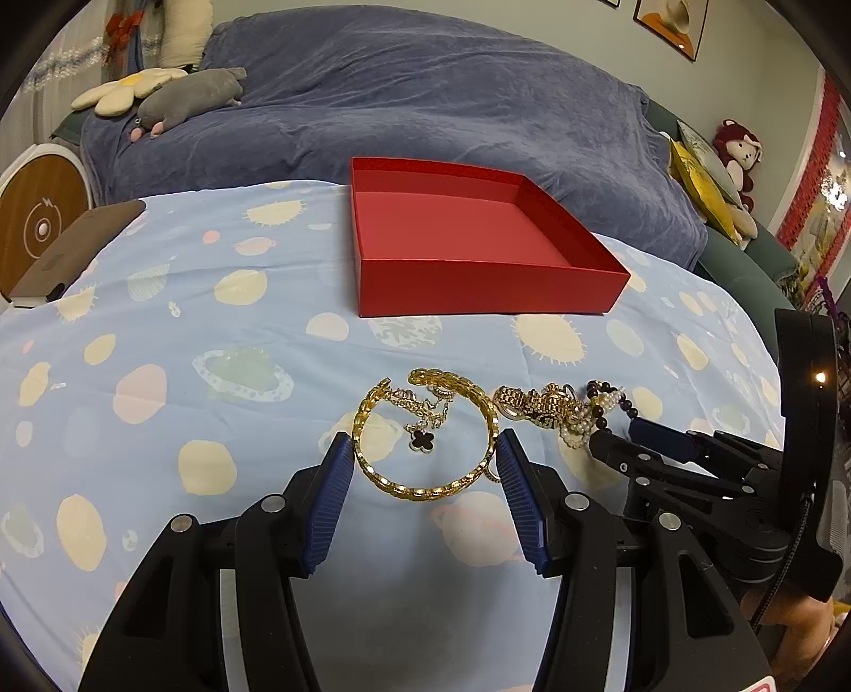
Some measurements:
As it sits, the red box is 1.9 inches tall.
